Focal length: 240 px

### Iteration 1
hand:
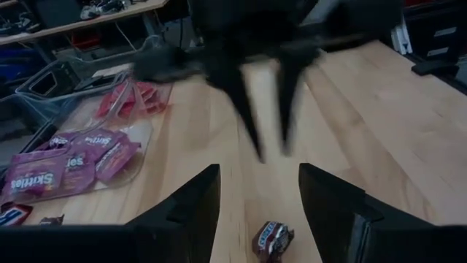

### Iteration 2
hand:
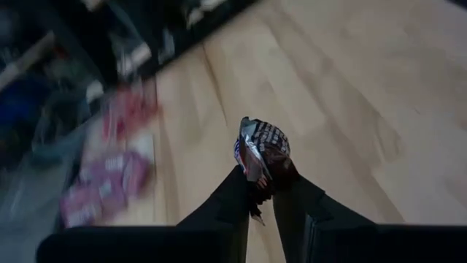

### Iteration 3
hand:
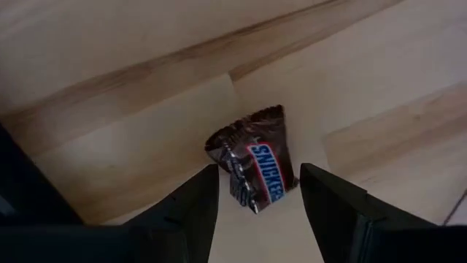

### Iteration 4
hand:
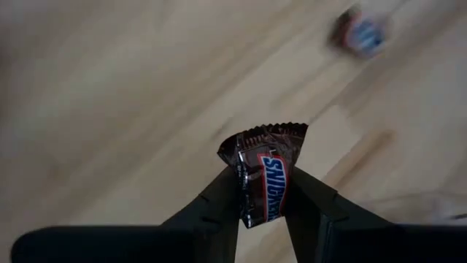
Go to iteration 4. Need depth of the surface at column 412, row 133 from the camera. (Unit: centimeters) 22.8 centimetres.
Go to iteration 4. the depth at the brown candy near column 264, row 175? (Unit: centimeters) 8.4 centimetres.
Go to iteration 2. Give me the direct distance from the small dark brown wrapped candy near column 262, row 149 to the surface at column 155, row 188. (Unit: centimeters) 35.1 centimetres.
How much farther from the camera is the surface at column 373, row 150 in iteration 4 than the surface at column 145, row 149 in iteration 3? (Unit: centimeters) 10.6 centimetres.
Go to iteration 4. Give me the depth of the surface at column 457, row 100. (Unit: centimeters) 24.0 centimetres.
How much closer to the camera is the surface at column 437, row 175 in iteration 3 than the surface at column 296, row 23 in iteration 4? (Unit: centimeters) 8.1 centimetres.
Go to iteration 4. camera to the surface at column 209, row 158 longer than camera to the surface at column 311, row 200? Yep.
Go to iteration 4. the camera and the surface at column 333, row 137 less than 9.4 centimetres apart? Nope.
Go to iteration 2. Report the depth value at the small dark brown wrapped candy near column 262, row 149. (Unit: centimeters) 9.1 centimetres.
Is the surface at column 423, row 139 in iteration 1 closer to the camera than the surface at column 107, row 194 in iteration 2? Yep.
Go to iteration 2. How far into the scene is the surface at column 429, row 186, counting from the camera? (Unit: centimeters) 21.8 centimetres.
